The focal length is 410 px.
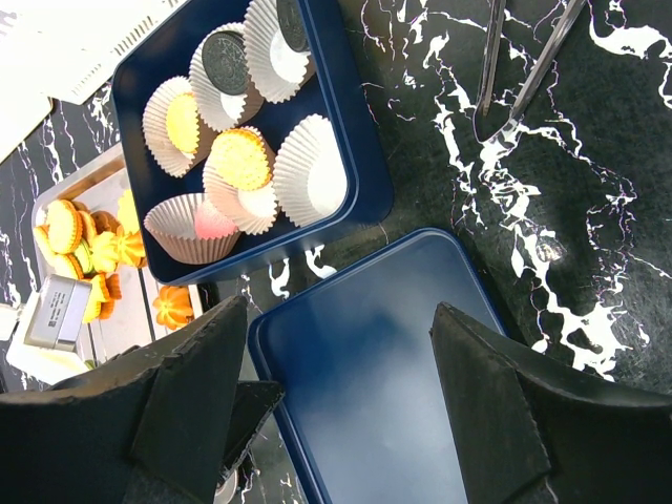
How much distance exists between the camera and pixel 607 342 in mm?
219

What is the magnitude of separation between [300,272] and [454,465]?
16.8 cm

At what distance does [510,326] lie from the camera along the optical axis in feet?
0.795

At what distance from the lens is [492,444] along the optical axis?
0.089m

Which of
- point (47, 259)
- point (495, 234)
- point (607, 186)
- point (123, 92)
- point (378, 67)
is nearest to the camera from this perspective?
point (607, 186)

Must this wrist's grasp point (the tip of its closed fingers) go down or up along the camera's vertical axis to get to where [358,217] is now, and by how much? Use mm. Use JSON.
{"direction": "up", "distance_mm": 42}

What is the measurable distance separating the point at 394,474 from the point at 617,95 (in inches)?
10.53

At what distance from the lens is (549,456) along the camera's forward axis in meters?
0.064

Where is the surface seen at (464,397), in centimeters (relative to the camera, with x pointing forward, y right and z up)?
(10.9, 3.3, -3.8)

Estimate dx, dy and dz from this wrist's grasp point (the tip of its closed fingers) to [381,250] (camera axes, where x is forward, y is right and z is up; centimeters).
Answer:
(12.6, 2.9, 2.3)

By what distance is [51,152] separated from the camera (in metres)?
0.481

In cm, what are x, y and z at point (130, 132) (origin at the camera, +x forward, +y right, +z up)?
(33.2, -17.0, 10.1)

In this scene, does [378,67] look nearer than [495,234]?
No

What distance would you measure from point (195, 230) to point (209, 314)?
0.229 metres

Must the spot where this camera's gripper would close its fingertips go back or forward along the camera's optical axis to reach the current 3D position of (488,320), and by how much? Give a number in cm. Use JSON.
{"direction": "forward", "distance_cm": 9.9}

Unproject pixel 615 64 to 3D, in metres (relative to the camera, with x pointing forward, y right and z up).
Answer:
(0.213, 0.144, 0.101)

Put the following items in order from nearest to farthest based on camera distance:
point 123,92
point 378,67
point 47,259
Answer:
point 378,67 < point 123,92 < point 47,259

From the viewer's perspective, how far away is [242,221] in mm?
305

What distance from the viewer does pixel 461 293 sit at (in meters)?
0.256

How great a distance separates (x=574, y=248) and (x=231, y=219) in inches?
8.81

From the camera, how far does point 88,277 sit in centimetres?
43.9

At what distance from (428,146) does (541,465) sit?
223mm

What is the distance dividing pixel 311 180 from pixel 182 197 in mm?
118

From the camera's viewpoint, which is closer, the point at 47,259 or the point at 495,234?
the point at 495,234

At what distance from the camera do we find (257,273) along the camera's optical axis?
0.333 m

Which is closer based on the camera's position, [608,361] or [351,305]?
[608,361]

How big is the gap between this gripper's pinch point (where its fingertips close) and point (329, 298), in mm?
153
